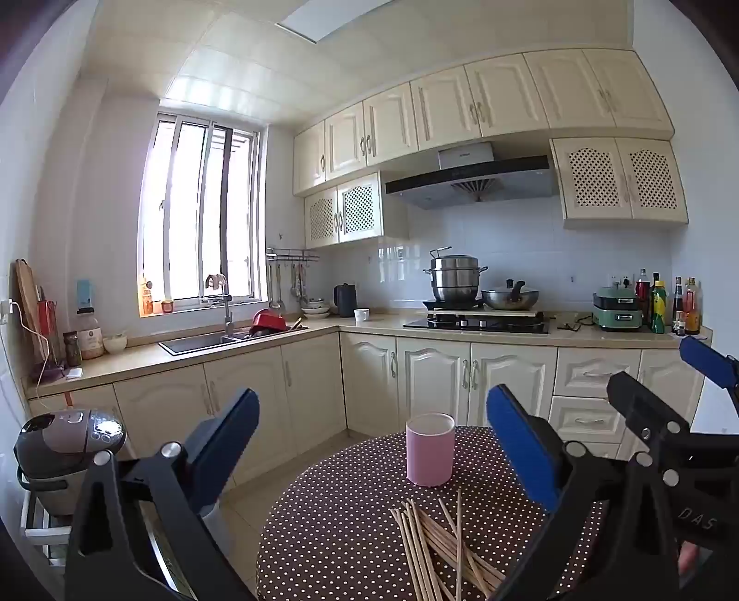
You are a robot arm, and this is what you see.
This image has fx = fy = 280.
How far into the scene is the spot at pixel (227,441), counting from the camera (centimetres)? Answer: 8.3 cm
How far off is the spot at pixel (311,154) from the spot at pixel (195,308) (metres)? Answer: 1.407 m
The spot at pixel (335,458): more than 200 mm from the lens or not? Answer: Yes
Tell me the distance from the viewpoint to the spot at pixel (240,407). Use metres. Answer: 0.095 m
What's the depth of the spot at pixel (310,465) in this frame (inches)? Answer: 58.3 in
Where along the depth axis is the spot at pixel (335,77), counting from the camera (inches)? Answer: 53.1 in
